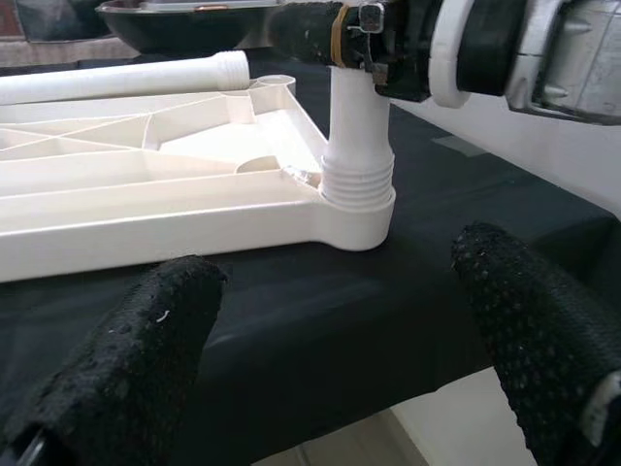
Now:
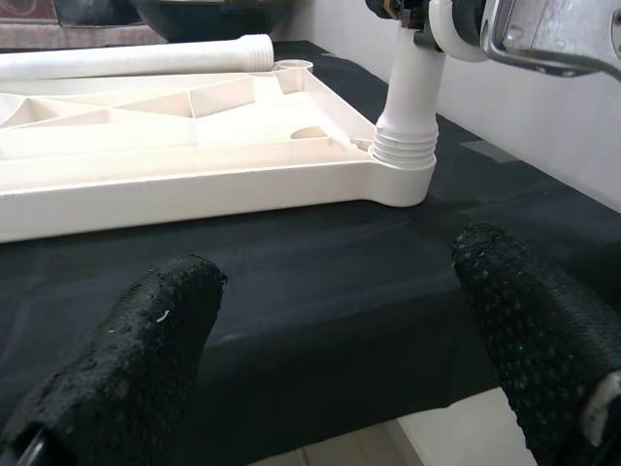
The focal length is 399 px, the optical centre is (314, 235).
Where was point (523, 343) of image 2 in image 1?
on the gripper
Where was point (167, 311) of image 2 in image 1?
on the gripper
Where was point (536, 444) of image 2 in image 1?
on the gripper
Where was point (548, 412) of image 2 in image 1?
on the gripper
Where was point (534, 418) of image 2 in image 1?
on the gripper
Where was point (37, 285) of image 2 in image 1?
out of view
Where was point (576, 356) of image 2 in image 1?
on the gripper
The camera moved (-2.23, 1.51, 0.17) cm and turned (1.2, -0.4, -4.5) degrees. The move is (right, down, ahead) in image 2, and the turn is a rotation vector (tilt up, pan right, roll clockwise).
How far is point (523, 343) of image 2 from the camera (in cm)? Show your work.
Same point in image 1: it moves with the camera, so can't triangulate
Depth by eye ~ 7.0 cm
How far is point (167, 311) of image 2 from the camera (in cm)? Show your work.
Same point in image 1: it moves with the camera, so can't triangulate
Depth by eye ~ 7.1 cm
